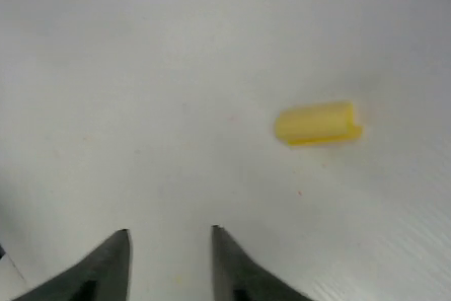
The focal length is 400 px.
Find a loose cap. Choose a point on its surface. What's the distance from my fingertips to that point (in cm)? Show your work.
Where the fingertips would meet: at (170, 237), depth: about 14.9 cm
Loose cap: at (319, 124), depth: about 21.6 cm
Forward = object depth - fingertip depth = 21.6 - 14.9 = 6.7 cm
Right of the fingertips: about 7.8 cm
Down from the fingertips: about -5.2 cm
Distance = sqrt(forward^2 + right^2 + down^2) = sqrt(6.7^2 + 7.8^2 + (-5.2)^2) = 11.5 cm
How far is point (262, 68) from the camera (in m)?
0.251
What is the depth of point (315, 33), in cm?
23.2
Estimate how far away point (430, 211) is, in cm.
20.5
